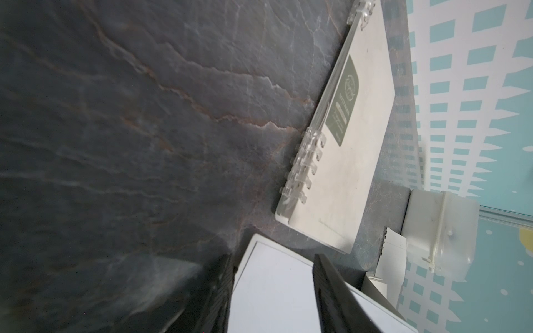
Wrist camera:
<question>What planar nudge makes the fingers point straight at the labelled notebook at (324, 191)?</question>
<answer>right 42 millimetres, up 7 millimetres</answer>
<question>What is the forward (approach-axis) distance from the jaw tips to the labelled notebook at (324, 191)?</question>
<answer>53 millimetres</answer>
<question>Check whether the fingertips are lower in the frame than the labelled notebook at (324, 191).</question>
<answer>yes</answer>
